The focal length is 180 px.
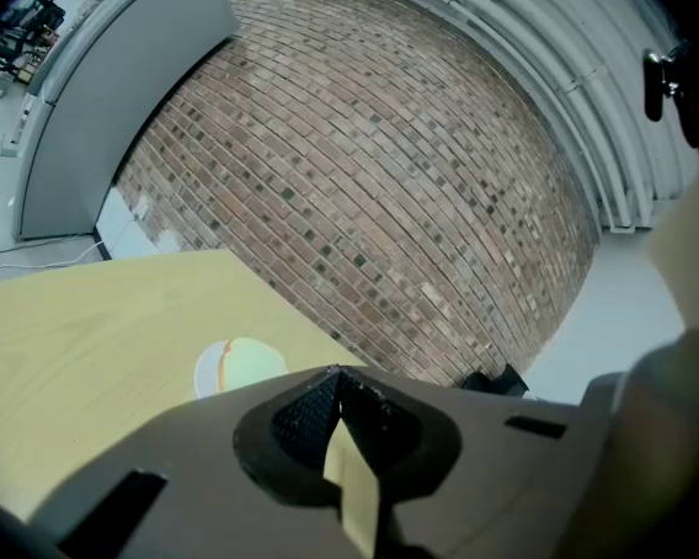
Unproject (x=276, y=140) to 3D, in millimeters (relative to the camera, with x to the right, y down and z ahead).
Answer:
(-300, -575, 624)

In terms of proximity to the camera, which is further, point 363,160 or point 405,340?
point 405,340

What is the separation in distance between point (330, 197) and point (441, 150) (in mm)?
538

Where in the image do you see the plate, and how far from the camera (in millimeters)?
(202, 371), 182 millimeters

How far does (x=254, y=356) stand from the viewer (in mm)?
275

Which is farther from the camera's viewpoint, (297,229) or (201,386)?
(297,229)

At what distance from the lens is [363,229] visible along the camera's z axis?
716mm

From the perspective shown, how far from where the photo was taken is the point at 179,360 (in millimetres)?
171

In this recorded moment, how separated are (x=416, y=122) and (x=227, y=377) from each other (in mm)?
1037

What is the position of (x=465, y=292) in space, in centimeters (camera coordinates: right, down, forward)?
(54.4, 6.4, 79.6)

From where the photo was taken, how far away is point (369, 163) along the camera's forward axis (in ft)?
2.19

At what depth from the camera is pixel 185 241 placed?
0.67 meters

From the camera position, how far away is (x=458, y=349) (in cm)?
85.6

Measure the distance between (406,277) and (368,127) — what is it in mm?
655

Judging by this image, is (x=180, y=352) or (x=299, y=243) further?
(x=299, y=243)

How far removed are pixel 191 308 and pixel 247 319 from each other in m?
0.12

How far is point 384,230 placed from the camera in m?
0.72

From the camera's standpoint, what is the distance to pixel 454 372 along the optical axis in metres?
0.89
